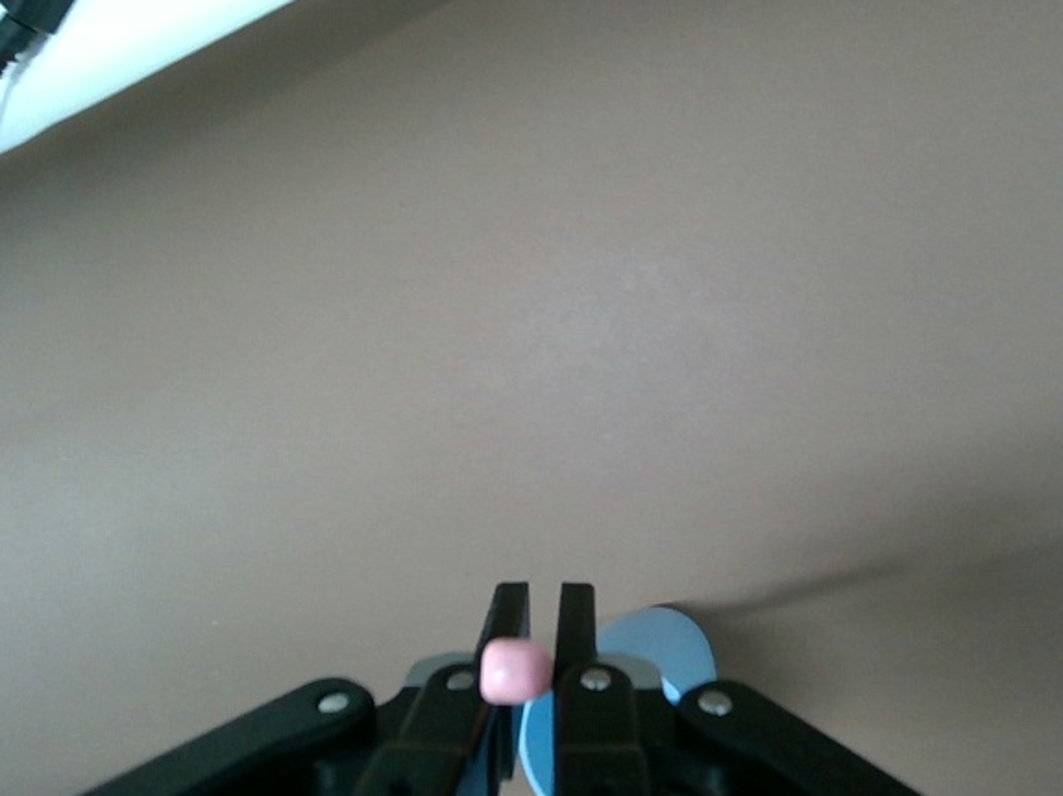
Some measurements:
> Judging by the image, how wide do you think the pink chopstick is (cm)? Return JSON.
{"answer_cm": 1.2}
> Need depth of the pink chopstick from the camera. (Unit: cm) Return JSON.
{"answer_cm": 11.7}
